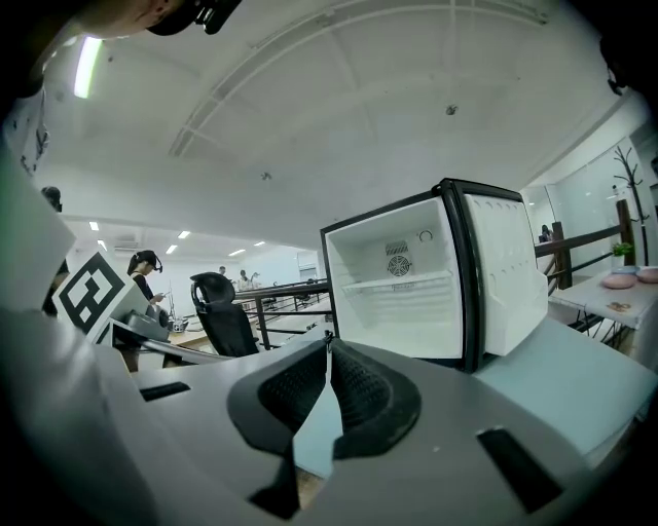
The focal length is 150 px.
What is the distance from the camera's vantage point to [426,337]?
42.9 centimetres

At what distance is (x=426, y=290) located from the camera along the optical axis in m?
0.519

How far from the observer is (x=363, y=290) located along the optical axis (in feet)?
2.154

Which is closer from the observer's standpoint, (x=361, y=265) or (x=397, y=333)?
(x=397, y=333)

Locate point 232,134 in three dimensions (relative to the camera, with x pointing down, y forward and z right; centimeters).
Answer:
(-173.9, 150.3, -129.4)

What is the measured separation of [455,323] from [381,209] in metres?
0.359

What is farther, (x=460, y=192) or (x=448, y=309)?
(x=448, y=309)

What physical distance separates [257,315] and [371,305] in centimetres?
130.5

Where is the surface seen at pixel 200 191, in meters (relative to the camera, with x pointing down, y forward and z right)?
(-1.154, 1.910, -2.044)

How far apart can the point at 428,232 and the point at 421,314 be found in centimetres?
31.0

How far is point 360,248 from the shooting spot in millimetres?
674

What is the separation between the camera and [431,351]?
0.347 m

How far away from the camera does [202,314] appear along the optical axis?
68.1 cm

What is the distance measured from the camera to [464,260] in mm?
268

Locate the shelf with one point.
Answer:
(396, 282)

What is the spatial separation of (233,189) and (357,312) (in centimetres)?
294.6

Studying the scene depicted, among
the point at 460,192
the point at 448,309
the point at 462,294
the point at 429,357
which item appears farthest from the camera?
the point at 448,309

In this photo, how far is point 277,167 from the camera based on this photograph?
2298mm
